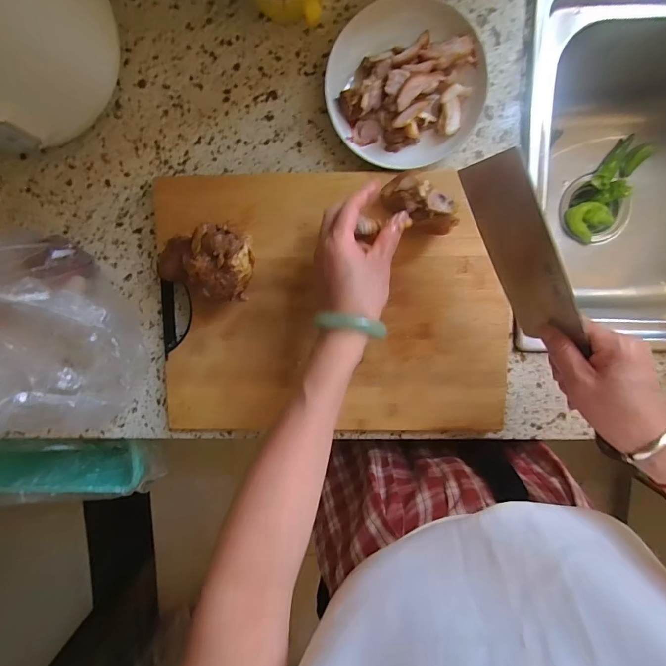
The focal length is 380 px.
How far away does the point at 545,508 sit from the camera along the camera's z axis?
11.88 inches

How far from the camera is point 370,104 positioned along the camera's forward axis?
0.400m

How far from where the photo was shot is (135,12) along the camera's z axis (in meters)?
0.420

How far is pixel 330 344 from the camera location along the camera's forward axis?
315mm

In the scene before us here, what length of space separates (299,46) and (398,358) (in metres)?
0.364

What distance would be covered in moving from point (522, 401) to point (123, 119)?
1.885ft

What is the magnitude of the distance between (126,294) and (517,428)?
50.5cm

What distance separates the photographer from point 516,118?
16.60 inches

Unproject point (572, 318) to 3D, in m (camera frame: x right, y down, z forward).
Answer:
(0.198, -0.012, 0.314)

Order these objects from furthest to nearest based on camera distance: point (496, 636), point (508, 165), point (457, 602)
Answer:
point (508, 165), point (457, 602), point (496, 636)

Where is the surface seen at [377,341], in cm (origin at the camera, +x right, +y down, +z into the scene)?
(5.1, 1.0, 43.6)

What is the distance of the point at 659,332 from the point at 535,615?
1.345 feet

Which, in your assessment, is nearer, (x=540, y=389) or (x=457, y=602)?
(x=457, y=602)

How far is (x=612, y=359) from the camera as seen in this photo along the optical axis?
0.294 meters

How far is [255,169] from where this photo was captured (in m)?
0.439

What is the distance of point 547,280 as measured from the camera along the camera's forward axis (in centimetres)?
31.7

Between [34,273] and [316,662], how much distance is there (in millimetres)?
422

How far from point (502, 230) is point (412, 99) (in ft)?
0.576

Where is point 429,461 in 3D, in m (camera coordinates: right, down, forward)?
(0.115, 0.154, 0.454)

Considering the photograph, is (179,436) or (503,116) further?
(179,436)

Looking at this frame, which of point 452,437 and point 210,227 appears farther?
point 452,437

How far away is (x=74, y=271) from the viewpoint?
17.15 inches

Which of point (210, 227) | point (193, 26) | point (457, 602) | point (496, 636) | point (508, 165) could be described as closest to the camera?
point (496, 636)
